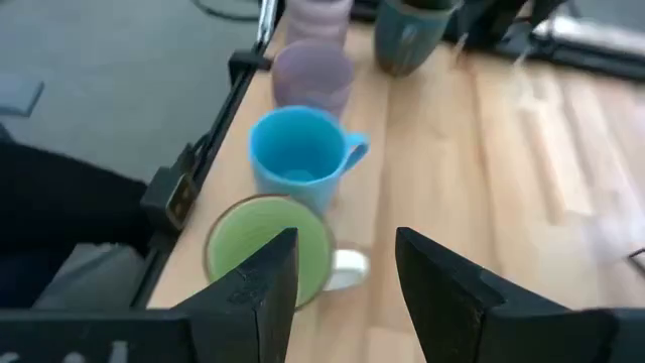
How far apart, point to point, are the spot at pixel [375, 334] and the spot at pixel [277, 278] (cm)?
~25.9cm

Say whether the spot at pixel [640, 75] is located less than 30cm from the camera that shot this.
no

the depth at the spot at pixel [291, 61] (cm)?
~35.7cm

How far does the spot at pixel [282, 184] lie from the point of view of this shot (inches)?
~10.4in

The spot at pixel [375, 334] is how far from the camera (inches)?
~11.6in

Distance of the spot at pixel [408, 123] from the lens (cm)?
~45.1cm

